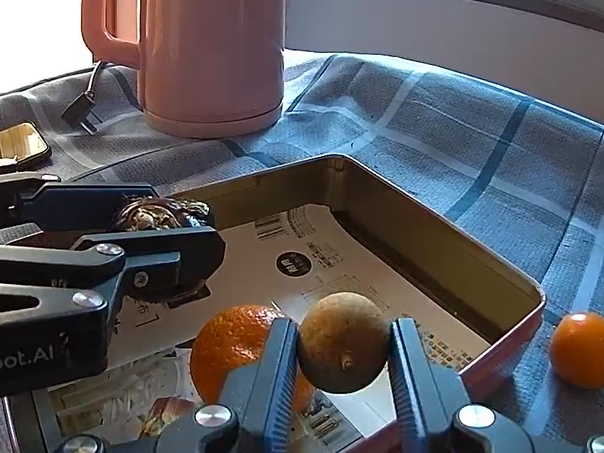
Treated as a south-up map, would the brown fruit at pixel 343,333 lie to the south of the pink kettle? No
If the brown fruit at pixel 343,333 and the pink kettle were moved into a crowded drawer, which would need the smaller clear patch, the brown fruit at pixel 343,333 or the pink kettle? The brown fruit
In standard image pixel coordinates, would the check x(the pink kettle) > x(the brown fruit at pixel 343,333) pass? No
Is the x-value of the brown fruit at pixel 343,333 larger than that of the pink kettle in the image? Yes
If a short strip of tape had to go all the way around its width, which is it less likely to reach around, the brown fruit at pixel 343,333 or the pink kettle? The pink kettle
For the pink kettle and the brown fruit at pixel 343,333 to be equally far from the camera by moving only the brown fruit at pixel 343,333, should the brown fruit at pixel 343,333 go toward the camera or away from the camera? Away from the camera
